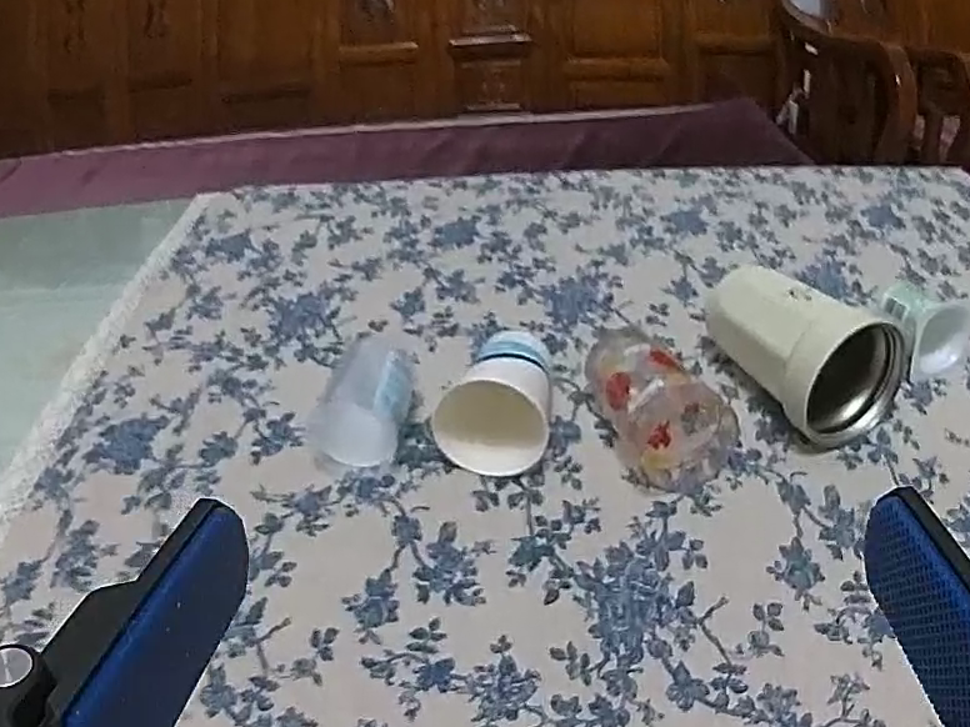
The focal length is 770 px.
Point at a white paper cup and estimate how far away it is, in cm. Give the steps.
Position in the image: (494, 419)
Opposite edges: (464, 376), (546, 442)
Size in pixels = √((546 - 464)² + (442 - 376)²) = 105 px
Real size ≈ 6.3 cm
Depth = focal length · real size / size in pixels = 770 · 6.3 / 105 = 46.2 cm
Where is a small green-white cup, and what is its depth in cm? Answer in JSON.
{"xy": [931, 322], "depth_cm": 55.1}
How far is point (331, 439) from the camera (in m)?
0.464
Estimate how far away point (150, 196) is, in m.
1.179
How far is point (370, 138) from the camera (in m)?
1.395
